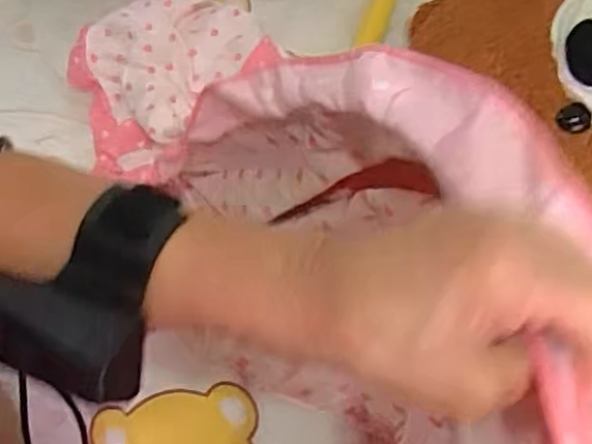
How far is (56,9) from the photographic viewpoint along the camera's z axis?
975 millimetres

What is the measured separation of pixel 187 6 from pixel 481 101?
2.226 ft

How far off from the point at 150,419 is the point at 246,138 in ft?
1.301

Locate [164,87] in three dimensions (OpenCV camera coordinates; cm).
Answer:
(-17.4, -17.6, 85.4)

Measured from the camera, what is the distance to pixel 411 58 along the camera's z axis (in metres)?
0.410

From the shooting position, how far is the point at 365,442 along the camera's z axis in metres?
0.825

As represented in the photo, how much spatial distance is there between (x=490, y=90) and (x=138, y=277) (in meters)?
0.203

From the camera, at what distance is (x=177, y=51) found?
89.7 centimetres

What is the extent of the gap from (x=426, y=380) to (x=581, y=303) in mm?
55

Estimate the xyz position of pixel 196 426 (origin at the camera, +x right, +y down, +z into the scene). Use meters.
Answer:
(-0.122, 0.236, 0.822)

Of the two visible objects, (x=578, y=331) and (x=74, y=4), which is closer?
(x=578, y=331)

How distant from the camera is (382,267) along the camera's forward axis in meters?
0.246

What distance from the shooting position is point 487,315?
0.771 ft

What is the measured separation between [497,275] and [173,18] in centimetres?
78.2

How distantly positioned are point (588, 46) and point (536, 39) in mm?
52

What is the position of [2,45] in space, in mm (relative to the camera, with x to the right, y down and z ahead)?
(-452, -271, 961)

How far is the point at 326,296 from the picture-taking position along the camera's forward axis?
0.249 metres

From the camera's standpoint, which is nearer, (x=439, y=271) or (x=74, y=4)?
(x=439, y=271)

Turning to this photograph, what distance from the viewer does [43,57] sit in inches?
37.12

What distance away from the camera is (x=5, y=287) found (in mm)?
255
